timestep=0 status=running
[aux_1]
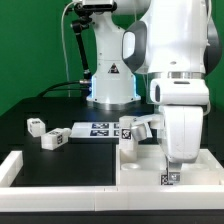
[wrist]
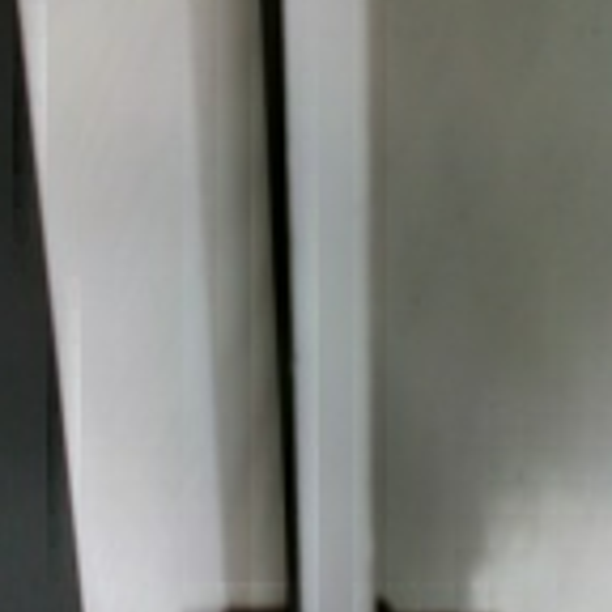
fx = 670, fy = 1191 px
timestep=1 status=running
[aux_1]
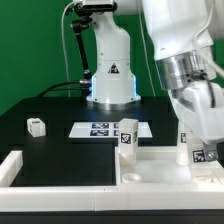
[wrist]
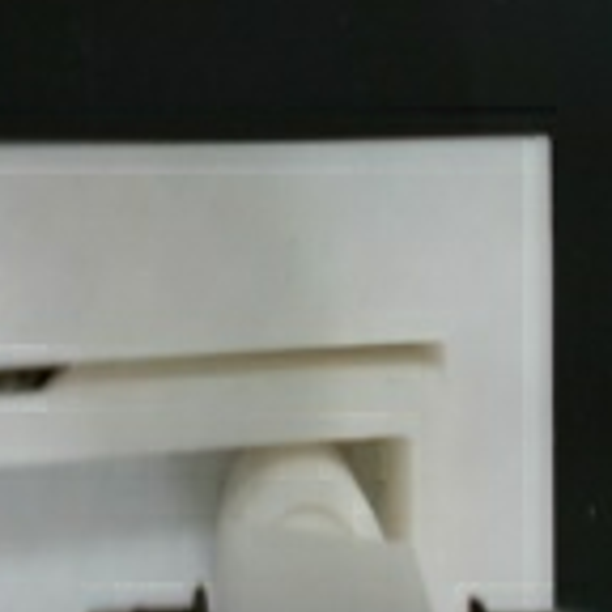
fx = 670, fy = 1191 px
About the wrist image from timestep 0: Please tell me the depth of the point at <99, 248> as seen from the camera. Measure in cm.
Roughly 8.0 cm from the viewpoint.

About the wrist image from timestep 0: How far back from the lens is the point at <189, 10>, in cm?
7.4 cm, roughly.

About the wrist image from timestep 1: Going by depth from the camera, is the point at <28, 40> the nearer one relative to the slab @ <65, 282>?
No

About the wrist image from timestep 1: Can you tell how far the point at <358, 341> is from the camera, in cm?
Somewhere near 11.9 cm.

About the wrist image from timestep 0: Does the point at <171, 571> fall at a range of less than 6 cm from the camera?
No

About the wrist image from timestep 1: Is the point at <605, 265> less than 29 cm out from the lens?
Yes

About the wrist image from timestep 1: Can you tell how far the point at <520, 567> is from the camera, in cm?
Roughly 12.4 cm from the viewpoint.

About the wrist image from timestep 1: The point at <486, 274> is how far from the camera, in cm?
The depth is 12.1 cm.

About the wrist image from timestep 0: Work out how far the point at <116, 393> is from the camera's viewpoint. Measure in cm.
Maybe 8.4 cm.

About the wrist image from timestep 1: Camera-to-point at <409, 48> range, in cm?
That's 14.6 cm.

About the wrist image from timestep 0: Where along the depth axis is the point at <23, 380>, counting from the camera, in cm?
Looks like 12.1 cm.

